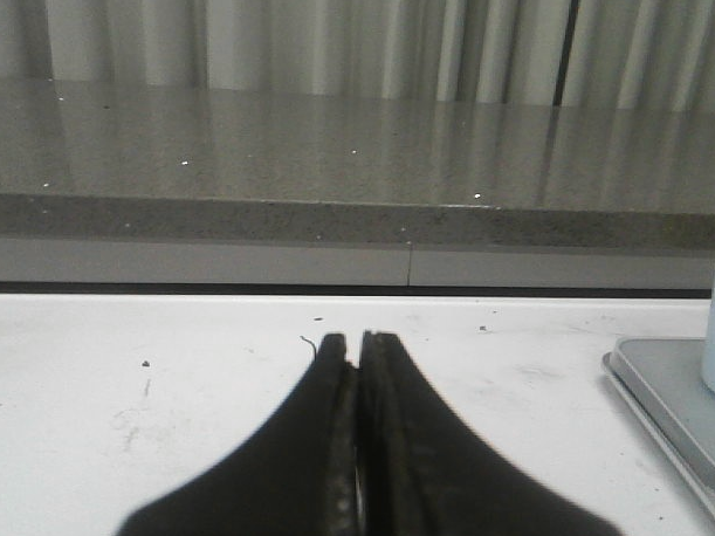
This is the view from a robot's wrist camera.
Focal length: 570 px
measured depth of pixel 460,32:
1022mm.
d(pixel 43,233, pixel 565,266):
485mm.
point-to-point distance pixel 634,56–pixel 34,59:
1087mm.
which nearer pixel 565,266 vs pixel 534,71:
Pixel 565,266.
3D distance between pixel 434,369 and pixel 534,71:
791mm.
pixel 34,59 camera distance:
1003mm.
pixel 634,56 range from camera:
1064mm.
